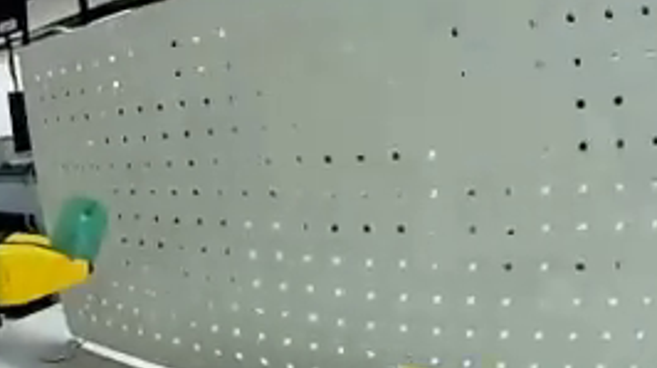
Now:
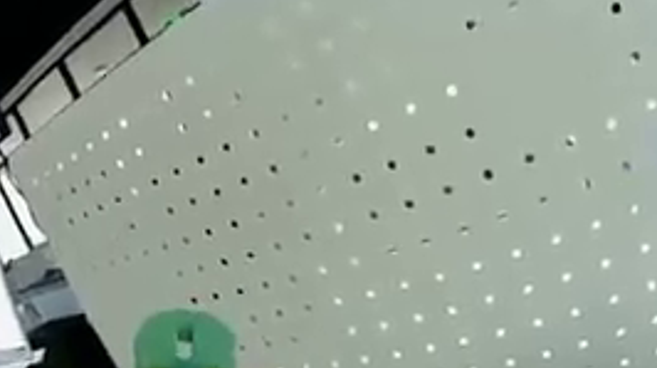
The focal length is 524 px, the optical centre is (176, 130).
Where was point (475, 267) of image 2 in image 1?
[367, 264]
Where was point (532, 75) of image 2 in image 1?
[459, 131]
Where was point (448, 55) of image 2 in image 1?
[399, 91]
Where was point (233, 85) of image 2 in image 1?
[229, 53]
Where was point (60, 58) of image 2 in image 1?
out of view
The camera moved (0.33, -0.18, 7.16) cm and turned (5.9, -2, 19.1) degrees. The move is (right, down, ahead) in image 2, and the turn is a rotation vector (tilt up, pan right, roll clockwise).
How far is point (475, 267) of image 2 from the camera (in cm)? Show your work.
Match in image 1: (367, 264)
Lens distortion: too large to triangulate
Depth ≈ 26.6 cm
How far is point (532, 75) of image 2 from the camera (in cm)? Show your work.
Match in image 1: (459, 131)
Lens distortion: too large to triangulate
Depth ≈ 22.2 cm
